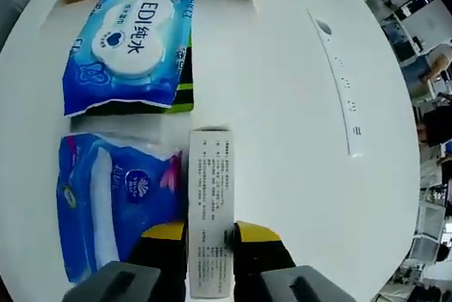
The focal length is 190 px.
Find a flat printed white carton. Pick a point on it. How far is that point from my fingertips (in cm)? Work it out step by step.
Where the fingertips would meet: at (225, 211), depth ≈ 12.8 cm
Flat printed white carton: at (211, 199), depth ≈ 10.5 cm
Forward = object depth − fingertip depth = 10.5 − 12.8 = -2.3 cm
Right of the fingertips ≈ -1.1 cm
Down from the fingertips ≈ -1.8 cm
Total distance = √(forward² + right² + down²) = √((-2.3)² + (-1.1)² + (-1.8)²) = 3.1 cm
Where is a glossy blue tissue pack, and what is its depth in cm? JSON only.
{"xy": [112, 203], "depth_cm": 9.2}
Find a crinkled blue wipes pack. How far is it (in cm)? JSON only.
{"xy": [132, 41], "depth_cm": 13.9}
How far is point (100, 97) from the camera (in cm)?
12.2
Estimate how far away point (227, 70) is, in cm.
19.7
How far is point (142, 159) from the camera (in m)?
0.11
